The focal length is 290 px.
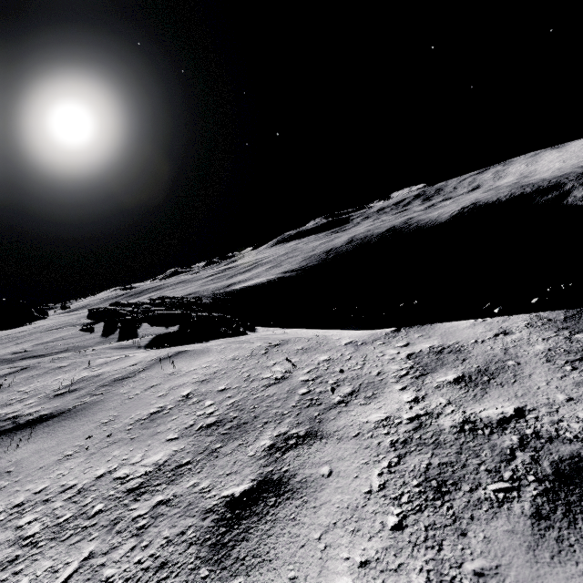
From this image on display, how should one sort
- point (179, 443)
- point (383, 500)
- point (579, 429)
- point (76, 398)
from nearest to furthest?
1. point (383, 500)
2. point (579, 429)
3. point (179, 443)
4. point (76, 398)

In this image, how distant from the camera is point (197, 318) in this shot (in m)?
9.98

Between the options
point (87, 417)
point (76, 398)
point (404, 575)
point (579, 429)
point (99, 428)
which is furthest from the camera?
point (76, 398)

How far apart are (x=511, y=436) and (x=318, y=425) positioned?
87 cm

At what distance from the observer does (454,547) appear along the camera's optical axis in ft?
2.68

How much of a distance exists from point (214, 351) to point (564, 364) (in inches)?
125

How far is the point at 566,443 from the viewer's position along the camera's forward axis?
1.07 meters

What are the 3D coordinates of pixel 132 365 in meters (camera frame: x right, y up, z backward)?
(-2.11, -0.99, -3.87)

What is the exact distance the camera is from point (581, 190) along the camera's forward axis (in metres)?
58.8

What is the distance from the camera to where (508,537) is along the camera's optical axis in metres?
0.81

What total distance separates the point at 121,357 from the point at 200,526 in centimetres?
409

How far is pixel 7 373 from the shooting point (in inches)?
219

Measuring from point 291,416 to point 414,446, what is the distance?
29.4 inches

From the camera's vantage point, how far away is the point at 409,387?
176 centimetres

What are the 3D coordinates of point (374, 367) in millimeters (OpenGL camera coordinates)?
(613, -560, -2145)

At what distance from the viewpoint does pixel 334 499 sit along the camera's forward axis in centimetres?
108

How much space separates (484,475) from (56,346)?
14.2 m

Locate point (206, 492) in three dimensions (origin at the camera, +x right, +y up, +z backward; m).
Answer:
(-0.38, -0.89, -1.30)

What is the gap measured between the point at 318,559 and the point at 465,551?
416 millimetres

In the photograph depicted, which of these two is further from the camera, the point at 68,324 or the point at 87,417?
the point at 68,324

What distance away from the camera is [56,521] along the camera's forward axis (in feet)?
4.47

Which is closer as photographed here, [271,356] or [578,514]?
[578,514]

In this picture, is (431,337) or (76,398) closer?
(431,337)
